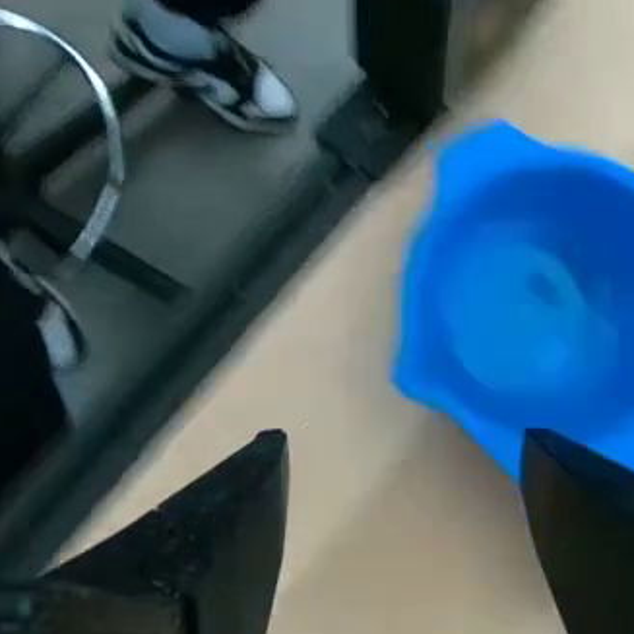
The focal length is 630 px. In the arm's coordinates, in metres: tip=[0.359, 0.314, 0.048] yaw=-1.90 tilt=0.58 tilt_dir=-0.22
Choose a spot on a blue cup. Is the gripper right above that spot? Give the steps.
Blue cup: pixel (553, 307)
Where the gripper would land: (398, 461)
Gap right in the image ≈ 0.036 m
Gap up in the image ≈ 0.036 m
Image right, in the arm's axes = (cos(yaw), sin(yaw)) = (cos(-1.90), sin(-1.90)) = (-0.323, -0.946)
Image up, in the arm's axes = (-sin(yaw), cos(yaw)) = (0.946, -0.323)
Move = gap right × image right + gap up × image up = 0.036 × (-0.323, -0.946) + 0.036 × (0.946, -0.323) = (0.022, -0.046) m
Target = tip + move = (0.359, 0.314) + (0.022, -0.046) = (0.381, 0.268) m
Length of the move = √(0.022² + (-0.046)²) = 0.051 m
Lined up (within 0.02 m)? 0.051 ≥ 0.02, so no
